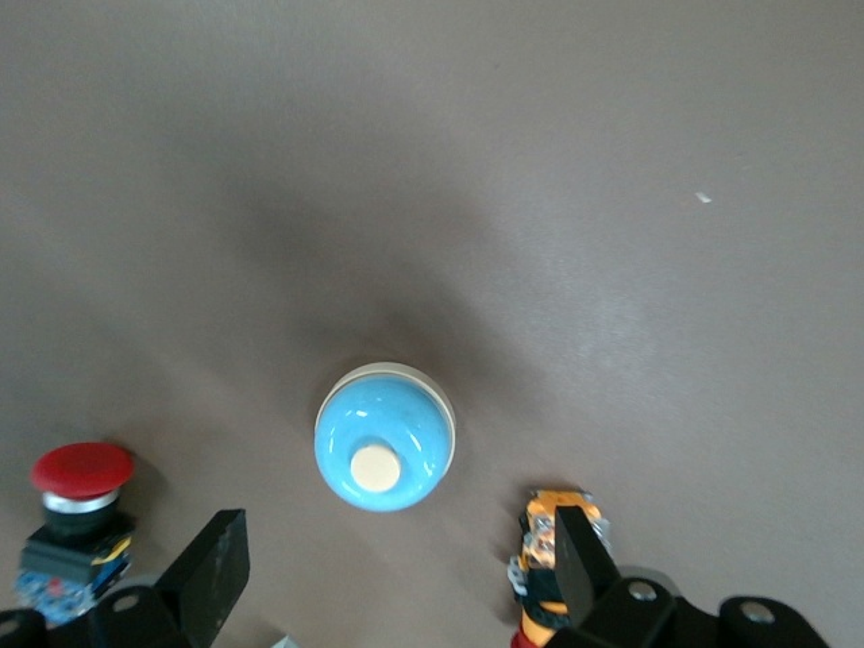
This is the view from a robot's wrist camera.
**need width of the blue bell
Answer in a sentence.**
For the blue bell, the width is 0.059 meters.

**Along the viewing direction, how far away is the blue bell? Answer in a sentence.**
Relative to the camera, the blue bell sits at a depth of 0.206 meters.

